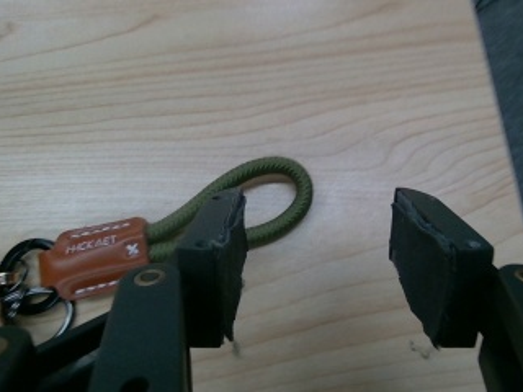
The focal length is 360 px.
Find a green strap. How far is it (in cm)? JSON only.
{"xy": [164, 229], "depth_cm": 13.1}
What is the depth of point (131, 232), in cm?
12.7
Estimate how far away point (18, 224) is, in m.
0.14
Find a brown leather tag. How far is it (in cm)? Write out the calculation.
Pixel: (97, 252)
Endpoints: (39, 271), (148, 249)
Span in pixels = sqrt((148 - 39)^2 + (271 - 249)^2) = 111 px
True span ≈ 3.8 cm
Distance = focal length * true span / span in pixels = 360 * 3.8 / 111 = 12.3 cm
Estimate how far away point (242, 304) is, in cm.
13.4
